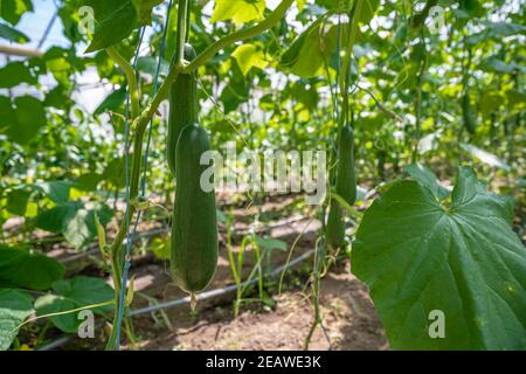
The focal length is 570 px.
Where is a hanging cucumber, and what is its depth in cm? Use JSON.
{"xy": [193, 216], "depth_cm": 61.3}
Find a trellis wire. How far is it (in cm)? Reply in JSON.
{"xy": [127, 207], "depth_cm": 61.3}
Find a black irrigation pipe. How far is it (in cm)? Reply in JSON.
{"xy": [187, 298], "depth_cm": 109.3}
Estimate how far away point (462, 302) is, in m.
0.570
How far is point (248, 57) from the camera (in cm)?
96.0
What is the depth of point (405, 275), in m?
0.586
